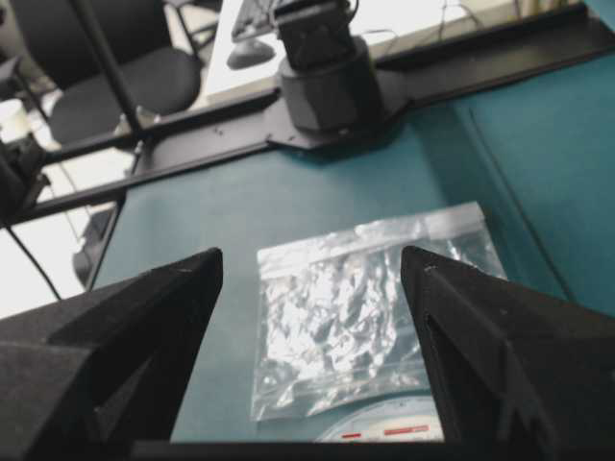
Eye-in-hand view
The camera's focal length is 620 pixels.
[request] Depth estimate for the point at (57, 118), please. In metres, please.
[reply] 1.643 m
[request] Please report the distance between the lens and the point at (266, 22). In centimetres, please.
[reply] 119.9 cm
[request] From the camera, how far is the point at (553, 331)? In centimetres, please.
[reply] 8.4 cm
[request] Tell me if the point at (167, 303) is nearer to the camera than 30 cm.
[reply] yes
